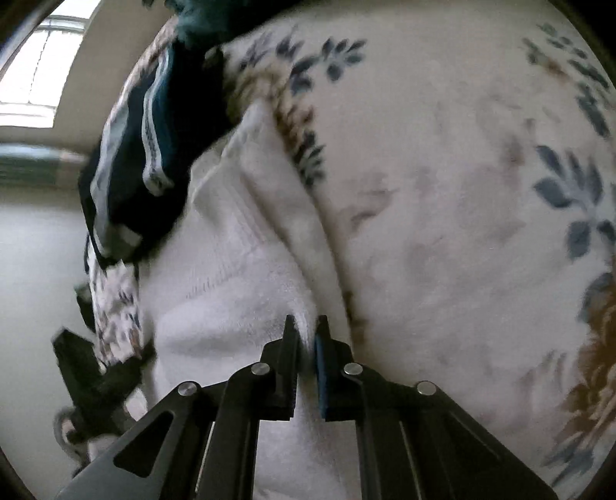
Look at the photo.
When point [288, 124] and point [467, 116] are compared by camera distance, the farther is point [288, 124].
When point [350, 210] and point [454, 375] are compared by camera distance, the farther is point [350, 210].
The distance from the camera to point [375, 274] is 0.145m.
